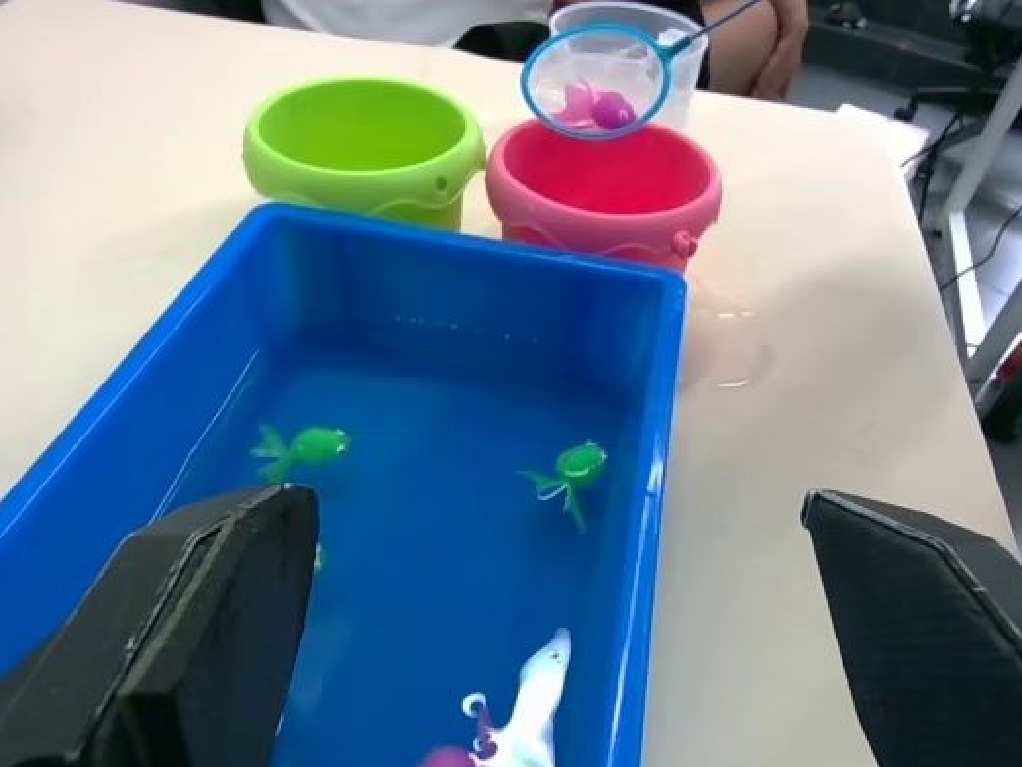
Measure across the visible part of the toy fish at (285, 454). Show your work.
True span ≈ 3.7 cm
Endpoints: (252, 454), (342, 454)
Span in pixels = 342 - 252 = 90 px
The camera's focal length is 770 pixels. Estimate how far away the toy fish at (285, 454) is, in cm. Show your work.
Distance = focal length * true span / span in pixels = 770 * 3.7 / 90 = 31.7 cm
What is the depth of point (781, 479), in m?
0.357
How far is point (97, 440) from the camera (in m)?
0.251
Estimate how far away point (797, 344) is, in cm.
44.0
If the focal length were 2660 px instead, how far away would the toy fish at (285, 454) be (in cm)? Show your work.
Distance = focal length * true span / span in pixels = 2660 * 3.7 / 90 = 109.4 cm
